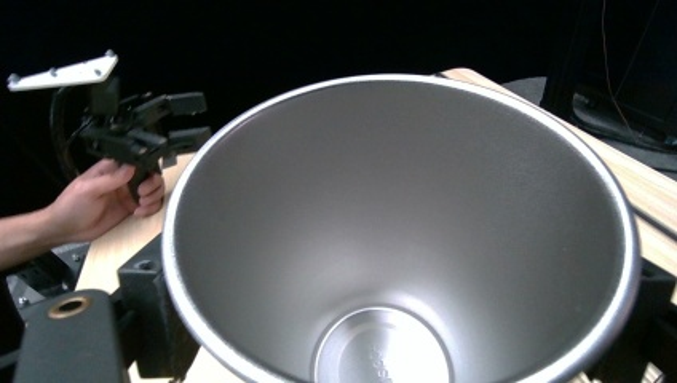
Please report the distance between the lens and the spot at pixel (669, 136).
Depth: 1.30 m.
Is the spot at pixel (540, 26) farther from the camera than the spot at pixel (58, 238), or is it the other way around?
Farther: the spot at pixel (540, 26)
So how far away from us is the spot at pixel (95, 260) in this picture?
Somewhere near 0.39 m.
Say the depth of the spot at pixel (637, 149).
The spot at pixel (637, 149) sits about 1.34 m away.
